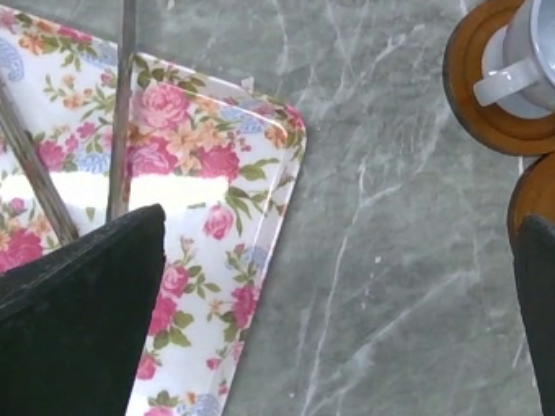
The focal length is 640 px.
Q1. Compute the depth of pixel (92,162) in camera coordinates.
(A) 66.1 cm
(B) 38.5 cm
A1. B

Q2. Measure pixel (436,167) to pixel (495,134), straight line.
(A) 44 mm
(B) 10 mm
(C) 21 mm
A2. A

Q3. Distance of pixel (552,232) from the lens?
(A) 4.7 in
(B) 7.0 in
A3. A

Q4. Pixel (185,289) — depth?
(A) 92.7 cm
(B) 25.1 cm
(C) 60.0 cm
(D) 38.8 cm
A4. D

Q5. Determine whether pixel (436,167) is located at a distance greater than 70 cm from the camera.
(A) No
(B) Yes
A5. A

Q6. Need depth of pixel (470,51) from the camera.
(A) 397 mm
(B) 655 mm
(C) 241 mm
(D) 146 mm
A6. A

